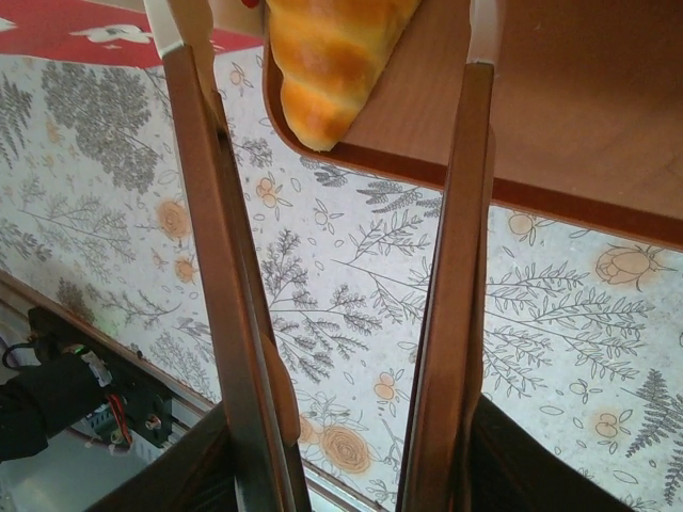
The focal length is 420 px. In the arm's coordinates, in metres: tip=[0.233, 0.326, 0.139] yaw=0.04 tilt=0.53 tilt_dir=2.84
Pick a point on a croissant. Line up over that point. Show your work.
Croissant: at (331, 45)
Where the gripper would land: (351, 399)
Error right in the image ≈ -0.054 m
Error up in the image ≈ 0.092 m
Image right, in the arm's axes = (cos(yaw), sin(yaw)) = (cos(0.04), sin(0.04)) = (0.999, 0.040)
Image up, in the arm's axes = (-sin(yaw), cos(yaw)) = (-0.040, 0.999)
Move = error right × image right + error up × image up = -0.054 × (0.999, 0.040) + 0.092 × (-0.040, 0.999) = (-0.058, 0.090) m
Goal = tip + move = (0.233, 0.326) + (-0.058, 0.090) = (0.175, 0.416) m
Distance to move = √((-0.058)² + 0.090²) = 0.107 m
Lined up already (within 0.02 m)? 0.107 ≥ 0.02, so no
